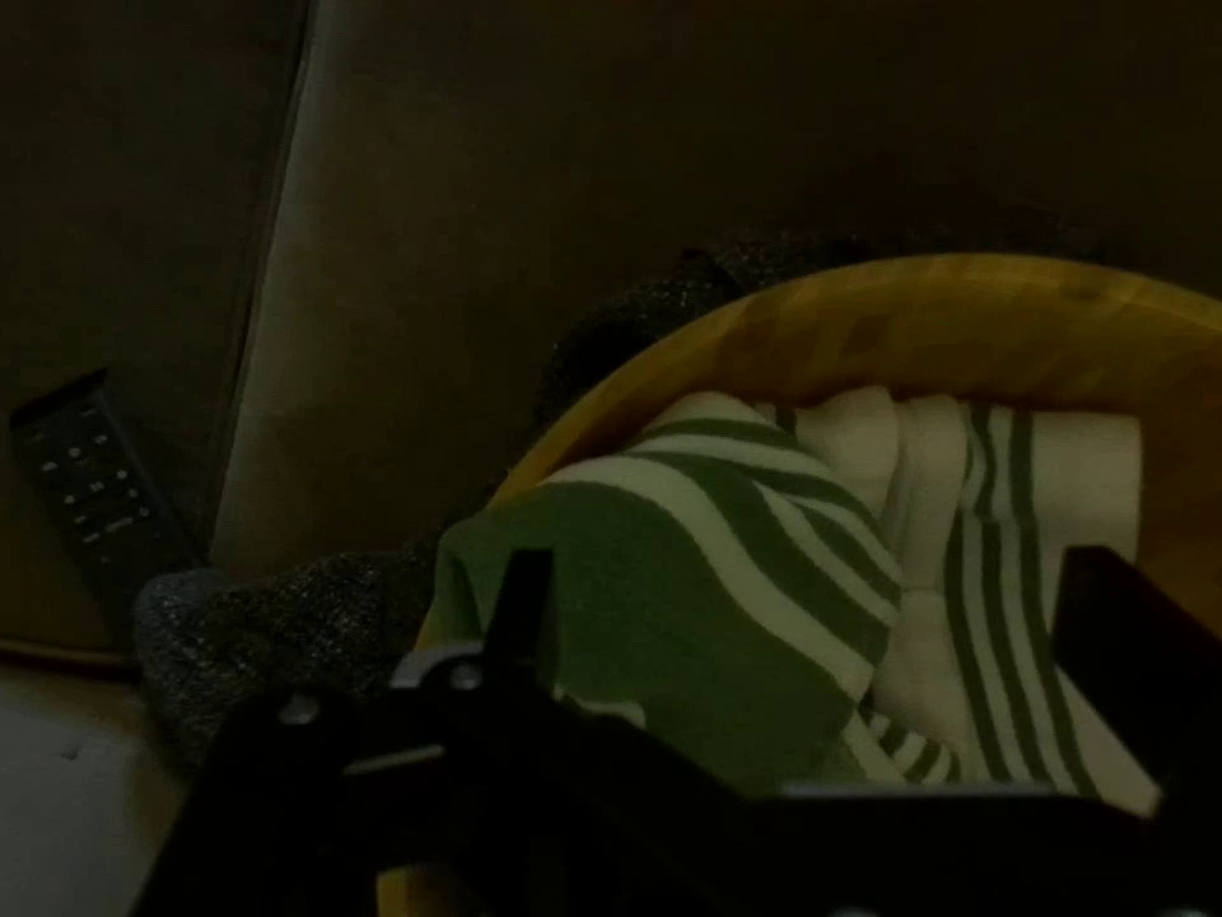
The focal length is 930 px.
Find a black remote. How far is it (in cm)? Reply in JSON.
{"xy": [119, 530], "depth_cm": 40.7}
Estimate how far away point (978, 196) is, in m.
0.40
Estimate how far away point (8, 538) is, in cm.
42.2
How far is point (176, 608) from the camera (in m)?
0.37
